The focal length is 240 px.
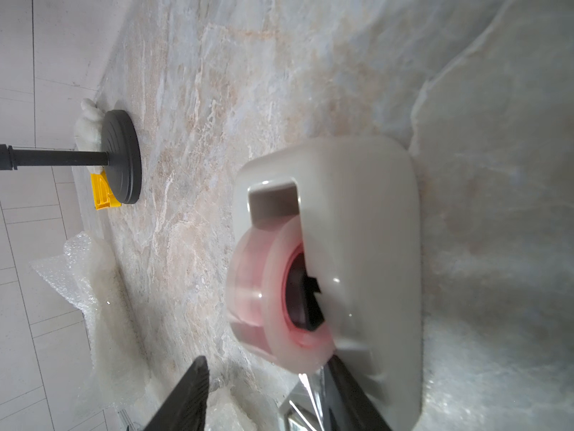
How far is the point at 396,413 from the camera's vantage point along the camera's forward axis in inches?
3.67

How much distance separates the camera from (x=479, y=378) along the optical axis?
9.5 cm

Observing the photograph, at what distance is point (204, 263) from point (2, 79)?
18.74 inches

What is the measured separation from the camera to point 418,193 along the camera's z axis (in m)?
0.100

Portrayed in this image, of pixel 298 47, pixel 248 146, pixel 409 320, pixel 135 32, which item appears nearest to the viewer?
pixel 409 320

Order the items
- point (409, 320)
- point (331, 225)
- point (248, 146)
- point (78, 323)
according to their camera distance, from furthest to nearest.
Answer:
1. point (78, 323)
2. point (248, 146)
3. point (409, 320)
4. point (331, 225)

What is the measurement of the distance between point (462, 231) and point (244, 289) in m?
0.081

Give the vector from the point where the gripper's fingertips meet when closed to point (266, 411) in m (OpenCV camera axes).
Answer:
(-0.009, 0.092, 0.094)

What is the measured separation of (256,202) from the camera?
9.2 centimetres

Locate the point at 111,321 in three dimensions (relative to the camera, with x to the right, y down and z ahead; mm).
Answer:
(-312, 175, 393)

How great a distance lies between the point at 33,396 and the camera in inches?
24.14

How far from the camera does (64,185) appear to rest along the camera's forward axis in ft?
2.278

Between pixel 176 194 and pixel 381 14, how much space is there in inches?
8.35

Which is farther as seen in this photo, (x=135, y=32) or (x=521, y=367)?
(x=135, y=32)

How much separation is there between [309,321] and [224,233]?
0.129 meters

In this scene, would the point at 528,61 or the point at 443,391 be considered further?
the point at 443,391

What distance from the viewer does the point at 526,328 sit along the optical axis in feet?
0.281

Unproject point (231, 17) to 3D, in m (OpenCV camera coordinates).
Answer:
(-0.036, -0.118, 0.156)

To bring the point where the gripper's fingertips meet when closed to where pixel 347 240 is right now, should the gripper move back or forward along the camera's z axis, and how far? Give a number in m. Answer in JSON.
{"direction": "back", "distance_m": 0.020}

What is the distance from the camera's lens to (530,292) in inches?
3.32

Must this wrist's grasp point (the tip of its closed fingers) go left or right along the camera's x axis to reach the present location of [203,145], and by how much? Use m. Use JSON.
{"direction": "left", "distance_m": 0.062}

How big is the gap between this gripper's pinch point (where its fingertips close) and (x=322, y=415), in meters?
0.030

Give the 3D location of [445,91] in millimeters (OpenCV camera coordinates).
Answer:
(55, -41, 92)

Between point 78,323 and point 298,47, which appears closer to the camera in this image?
point 298,47

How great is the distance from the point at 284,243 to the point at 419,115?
71 mm

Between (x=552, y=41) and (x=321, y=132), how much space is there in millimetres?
75

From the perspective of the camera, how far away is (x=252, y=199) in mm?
92
